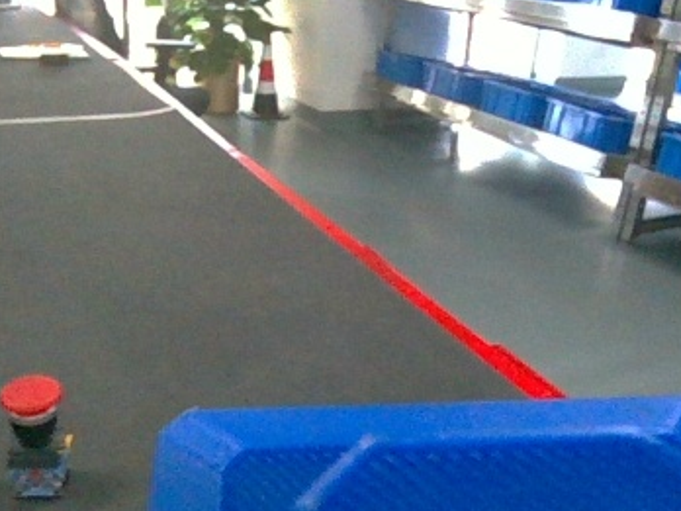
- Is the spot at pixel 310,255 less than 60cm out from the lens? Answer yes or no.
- no
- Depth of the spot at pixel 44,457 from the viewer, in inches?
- approx. 19.9in
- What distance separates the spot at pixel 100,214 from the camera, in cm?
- approx. 102.7cm
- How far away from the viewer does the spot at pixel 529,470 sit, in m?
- approx. 0.065m
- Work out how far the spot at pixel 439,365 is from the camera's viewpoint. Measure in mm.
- approx. 737mm
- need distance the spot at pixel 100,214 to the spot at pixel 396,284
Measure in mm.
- approx. 404mm
